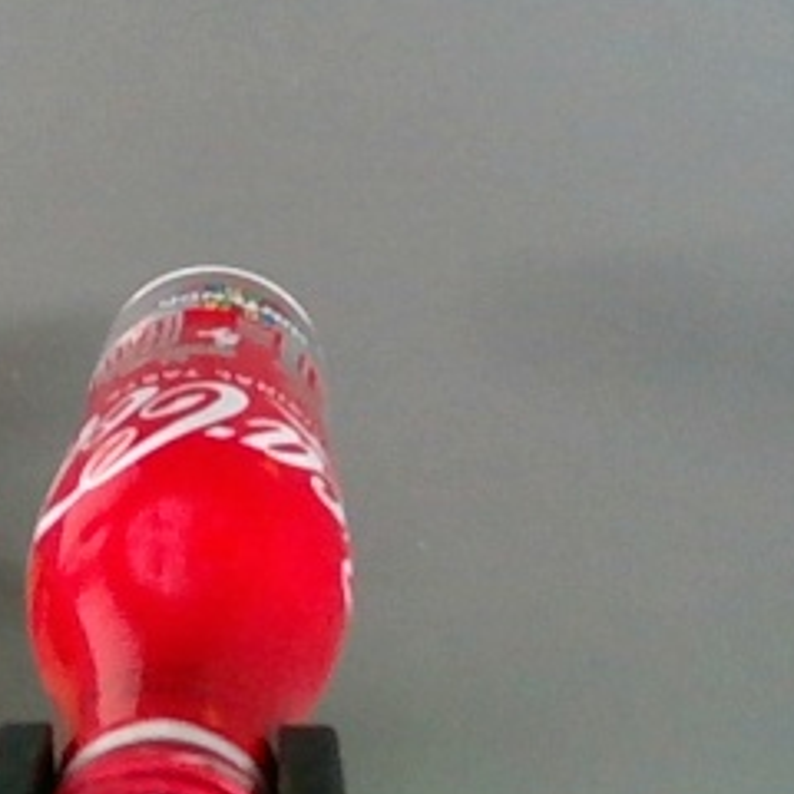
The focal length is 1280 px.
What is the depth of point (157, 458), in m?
0.199
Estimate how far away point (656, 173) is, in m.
0.502
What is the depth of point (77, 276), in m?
0.518
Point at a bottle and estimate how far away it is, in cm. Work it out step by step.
Pixel: (193, 540)
Edges: (38, 660), (335, 660)
Apparent size = 335 − 38 = 297 px
True size ≈ 4.4 cm
Depth = focal length × true size / apparent size = 1280 × 4.4 / 297 = 19.0 cm
